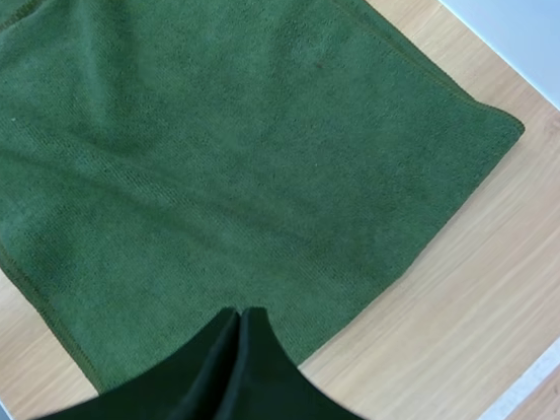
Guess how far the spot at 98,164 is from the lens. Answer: 298mm
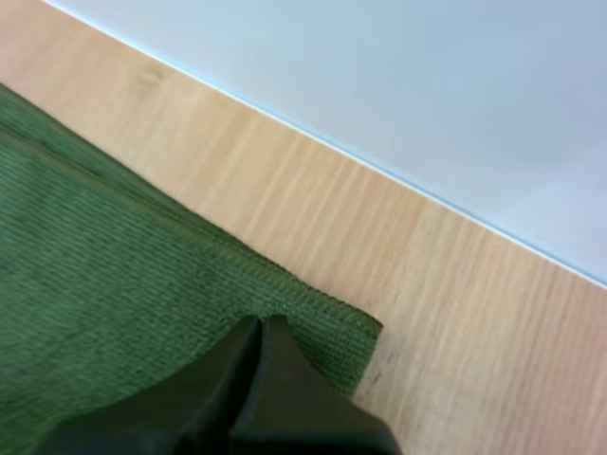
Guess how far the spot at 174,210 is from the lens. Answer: 139mm
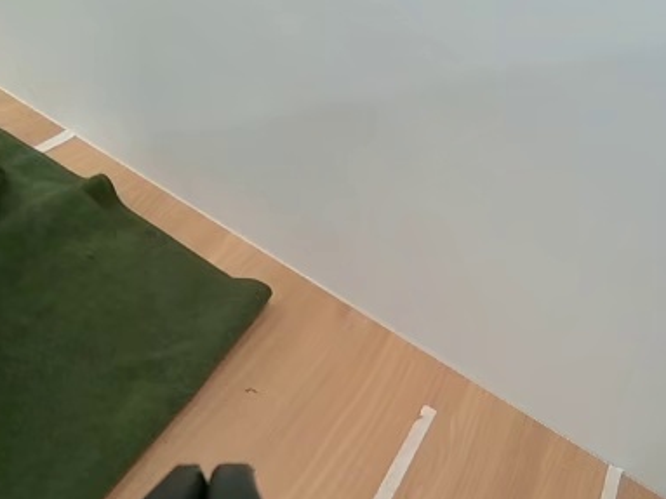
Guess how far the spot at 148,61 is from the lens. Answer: 605mm
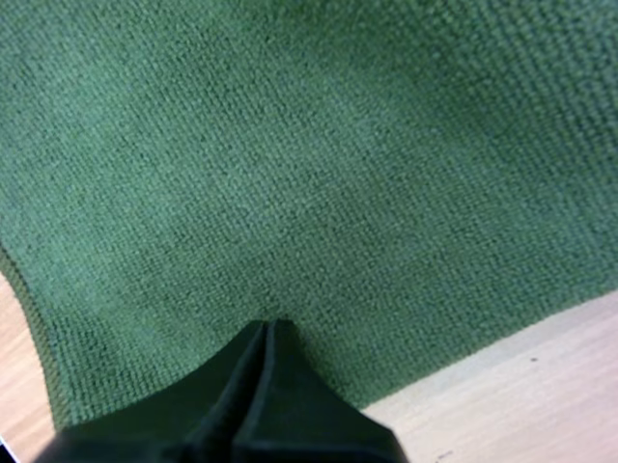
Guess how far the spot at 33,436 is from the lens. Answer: 147mm
